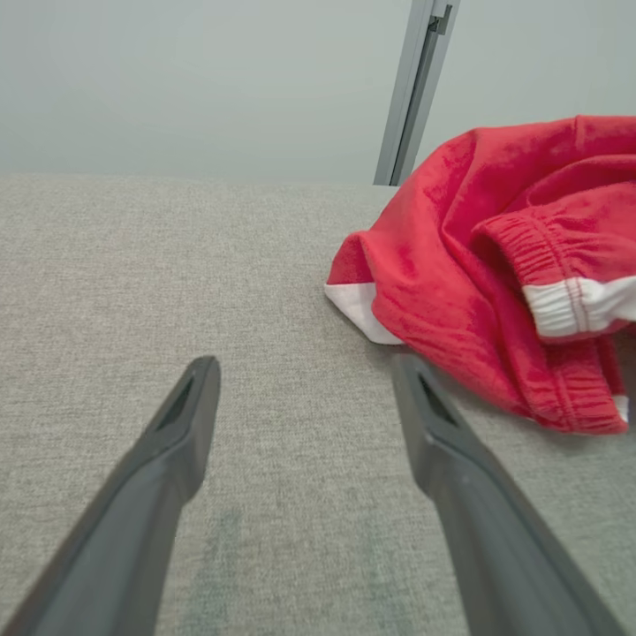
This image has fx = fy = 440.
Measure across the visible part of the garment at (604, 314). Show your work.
Real span ≈ 13.3 cm
Endpoints: (581, 116), (619, 431)
Span in pixels = √((619 - 581)² + (431 - 116)²) = 317 px
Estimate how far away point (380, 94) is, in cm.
62.1
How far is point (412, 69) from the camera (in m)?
0.61
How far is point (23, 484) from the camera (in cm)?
14.4
